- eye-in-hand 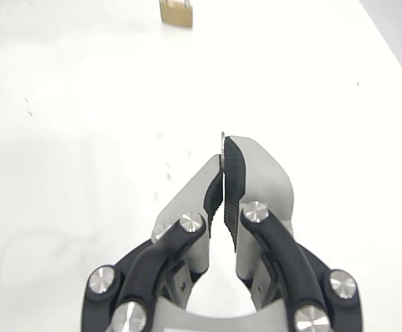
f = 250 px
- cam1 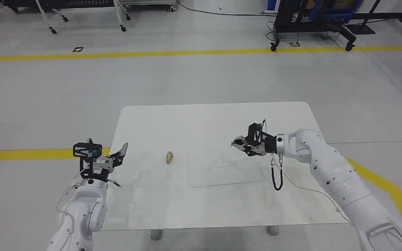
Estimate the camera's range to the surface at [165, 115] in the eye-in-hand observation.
It's roughly 28.9 cm from the lens.
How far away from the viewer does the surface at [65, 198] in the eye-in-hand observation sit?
Approximately 25.2 cm.
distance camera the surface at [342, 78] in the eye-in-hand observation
32.3 cm or so.
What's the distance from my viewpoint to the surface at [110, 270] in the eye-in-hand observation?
I'd say 7.6 cm.
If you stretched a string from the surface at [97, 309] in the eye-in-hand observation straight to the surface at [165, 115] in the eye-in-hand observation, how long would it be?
About 24.1 cm apart.
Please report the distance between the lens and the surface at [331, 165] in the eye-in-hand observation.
The camera is 27.7 cm from the surface at [331, 165] in the eye-in-hand observation.
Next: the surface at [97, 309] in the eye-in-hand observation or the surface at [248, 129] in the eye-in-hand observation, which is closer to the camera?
The surface at [97, 309] in the eye-in-hand observation sits closer.
